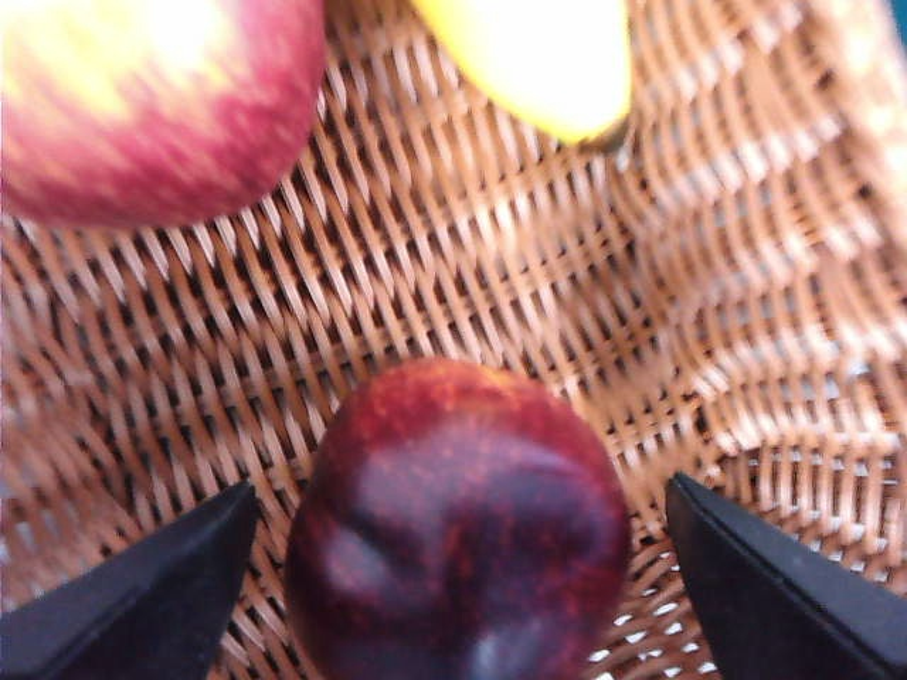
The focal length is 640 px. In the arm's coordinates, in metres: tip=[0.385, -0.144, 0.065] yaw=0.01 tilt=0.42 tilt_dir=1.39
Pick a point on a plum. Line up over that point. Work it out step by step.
Plum: pixel (461, 526)
Going straight down, the gripper lands at: (469, 495)
Offset right in the image ≈ -0.004 m
Offset up in the image ≈ 0.002 m
Image right, in the arm's axes = (cos(yaw), sin(yaw)) = (cos(0.01), sin(0.01)) = (1.000, 0.010)
Image up, in the arm's axes = (-sin(yaw), cos(yaw)) = (-0.010, 1.000)
Move = offset right · image right + offset up · image up = -0.004 · (1.000, 0.010) + 0.002 · (-0.010, 1.000) = (-0.004, 0.002) m
Goal = tip + move = (0.385, -0.144) + (-0.004, 0.002) = (0.381, -0.142) m
Length of the move = √((-0.004)² + 0.002²) = 0.004 m
Lined up already (within 0.02 m)? 0.004 < 0.02, so yes
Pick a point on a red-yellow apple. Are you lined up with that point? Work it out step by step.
Red-yellow apple: pixel (143, 99)
Going straight down, the gripper lands at: (469, 495)
Offset right in the image ≈ -0.046 m
Offset up in the image ≈ 0.060 m
Image right, in the arm's axes = (cos(yaw), sin(yaw)) = (cos(0.01), sin(0.01)) = (1.000, 0.010)
Image up, in the arm's axes = (-sin(yaw), cos(yaw)) = (-0.010, 1.000)
Move = offset right · image right + offset up · image up = -0.046 · (1.000, 0.010) + 0.060 · (-0.010, 1.000) = (-0.047, 0.060) m
Goal = tip + move = (0.385, -0.144) + (-0.047, 0.060) = (0.338, -0.084) m
Length of the move = √((-0.047)² + 0.060²) = 0.076 m
Lined up (within 0.02 m)? 0.076 ≥ 0.02, so no
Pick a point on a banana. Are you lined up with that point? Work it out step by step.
Banana: pixel (546, 58)
Going straight down, the gripper lands at: (469, 495)
Offset right in the image ≈ 0.015 m
Offset up in the image ≈ 0.083 m
Image right, in the arm's axes = (cos(yaw), sin(yaw)) = (cos(0.01), sin(0.01)) = (1.000, 0.010)
Image up, in the arm's axes = (-sin(yaw), cos(yaw)) = (-0.010, 1.000)
Move = offset right · image right + offset up · image up = 0.015 · (1.000, 0.010) + 0.083 · (-0.010, 1.000) = (0.014, 0.083) m
Goal = tip + move = (0.385, -0.144) + (0.014, 0.083) = (0.399, -0.061) m
Length of the move = √(0.014² + 0.083²) = 0.084 m
Lined up (within 0.02 m)? 0.084 ≥ 0.02, so no
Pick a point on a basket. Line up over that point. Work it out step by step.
Basket: pixel (496, 255)
Going straight down, the gripper lands at: (469, 495)
Offset right in the image ≈ 0.010 m
Offset up in the image ≈ 0.052 m
Image right, in the arm's axes = (cos(yaw), sin(yaw)) = (cos(0.01), sin(0.01)) = (1.000, 0.010)
Image up, in the arm's axes = (-sin(yaw), cos(yaw)) = (-0.010, 1.000)
Move = offset right · image right + offset up · image up = 0.010 · (1.000, 0.010) + 0.052 · (-0.010, 1.000) = (0.009, 0.052) m
Goal = tip + move = (0.385, -0.144) + (0.009, 0.052) = (0.394, -0.092) m
Length of the move = √(0.009² + 0.052²) = 0.053 m
Lined up already (within 0.02 m)? 0.053 ≥ 0.02, so no
